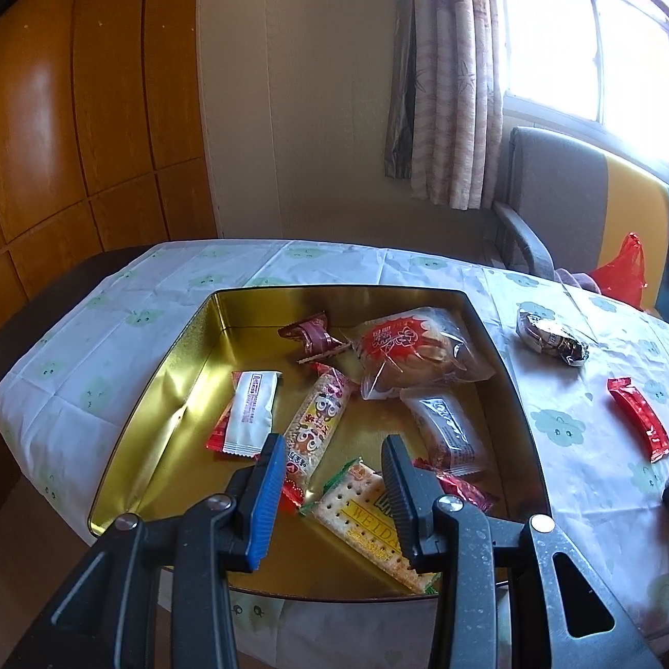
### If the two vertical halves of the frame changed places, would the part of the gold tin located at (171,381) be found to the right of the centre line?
Yes

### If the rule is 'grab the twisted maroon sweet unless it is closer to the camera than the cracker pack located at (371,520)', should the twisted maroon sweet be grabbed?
Yes

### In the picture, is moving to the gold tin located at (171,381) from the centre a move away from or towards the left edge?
Towards

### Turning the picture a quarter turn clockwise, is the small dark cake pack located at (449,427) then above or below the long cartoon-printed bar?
Below

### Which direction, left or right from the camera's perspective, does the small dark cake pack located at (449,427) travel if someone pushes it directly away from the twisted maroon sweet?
Right

